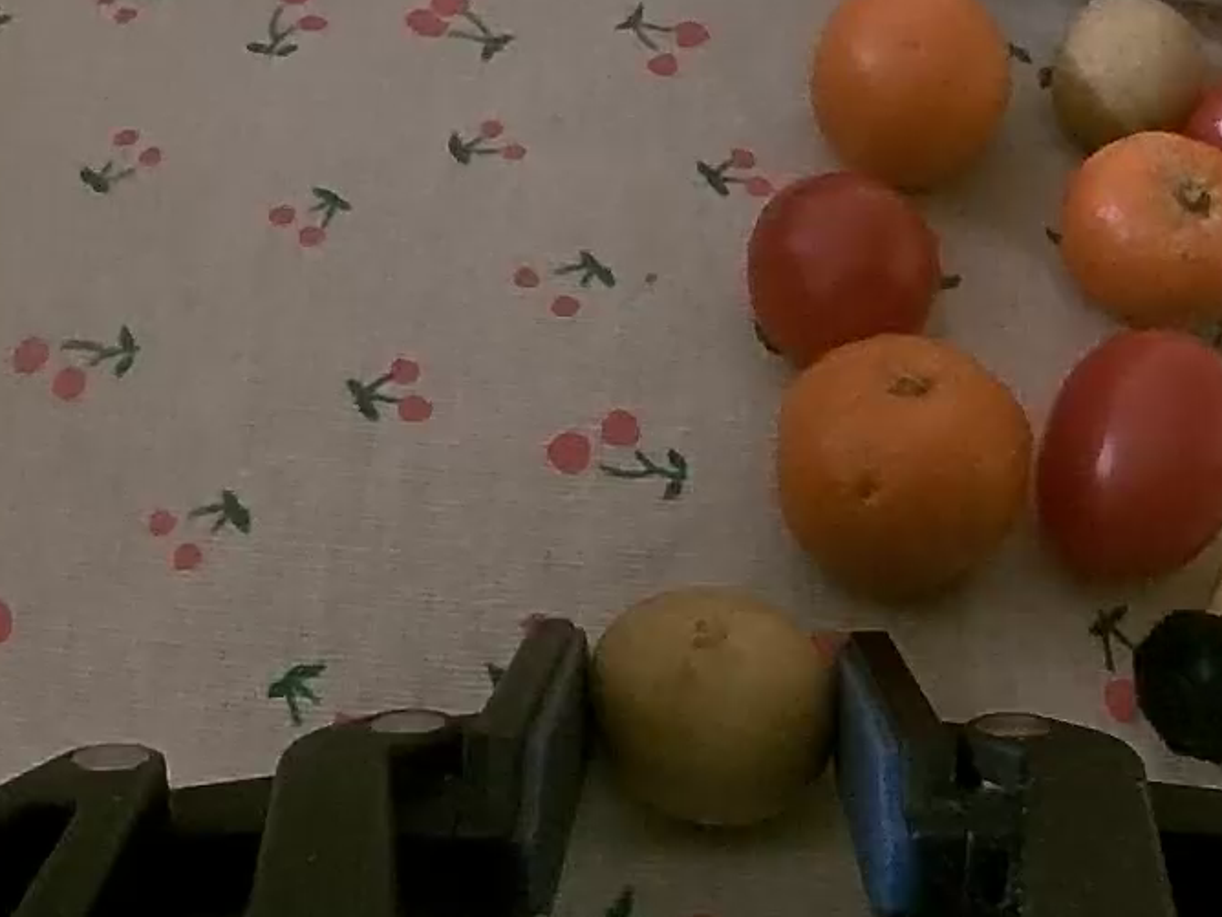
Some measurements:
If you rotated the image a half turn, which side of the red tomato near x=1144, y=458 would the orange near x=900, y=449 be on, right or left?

Right

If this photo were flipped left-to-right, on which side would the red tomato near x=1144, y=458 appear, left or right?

Left

